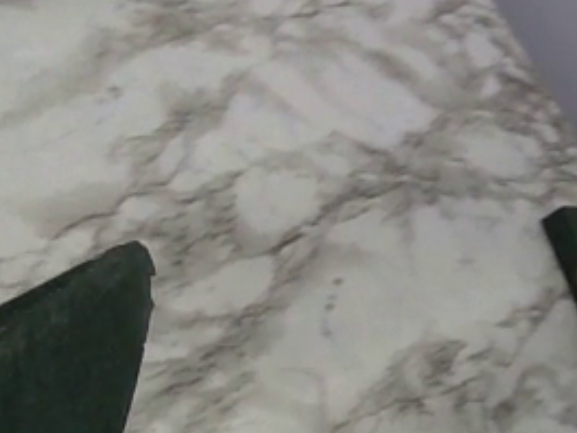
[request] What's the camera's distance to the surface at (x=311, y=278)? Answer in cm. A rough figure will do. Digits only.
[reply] 51
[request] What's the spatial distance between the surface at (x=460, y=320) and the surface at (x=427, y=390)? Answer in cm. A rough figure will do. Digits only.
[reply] 7
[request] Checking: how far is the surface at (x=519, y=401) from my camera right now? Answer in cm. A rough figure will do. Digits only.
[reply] 55
